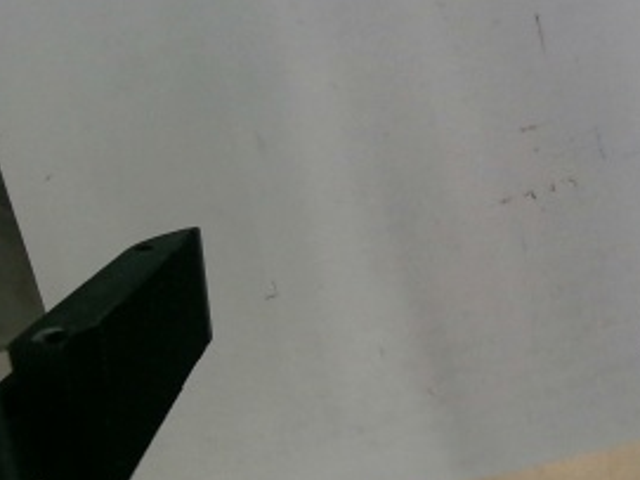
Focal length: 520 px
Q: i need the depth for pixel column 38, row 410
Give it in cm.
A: 6.9 cm
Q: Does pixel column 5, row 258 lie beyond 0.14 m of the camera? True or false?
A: true
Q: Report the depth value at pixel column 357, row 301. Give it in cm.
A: 21.3 cm
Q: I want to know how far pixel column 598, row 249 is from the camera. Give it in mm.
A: 197 mm
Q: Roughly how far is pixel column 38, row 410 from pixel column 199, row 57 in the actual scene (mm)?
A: 176 mm
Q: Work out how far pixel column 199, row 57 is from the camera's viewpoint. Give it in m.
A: 0.215 m
